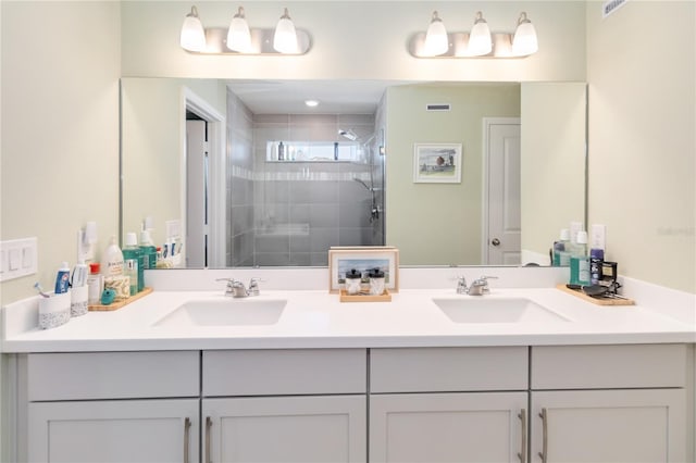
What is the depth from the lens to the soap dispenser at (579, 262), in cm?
173.1
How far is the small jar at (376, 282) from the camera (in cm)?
161.9
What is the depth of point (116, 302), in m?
1.44
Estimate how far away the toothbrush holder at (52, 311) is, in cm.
121.3
